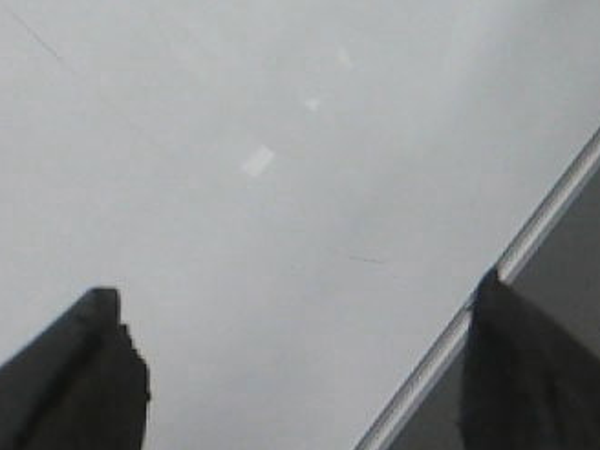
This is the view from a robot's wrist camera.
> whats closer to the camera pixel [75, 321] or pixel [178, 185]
Pixel [75, 321].
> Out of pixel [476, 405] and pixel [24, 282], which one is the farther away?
Pixel [24, 282].
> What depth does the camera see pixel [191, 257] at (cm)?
34.7 cm.
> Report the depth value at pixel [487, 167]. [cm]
41.8 cm.
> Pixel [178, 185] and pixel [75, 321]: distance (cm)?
22.7 cm.
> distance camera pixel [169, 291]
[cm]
34.7 cm.
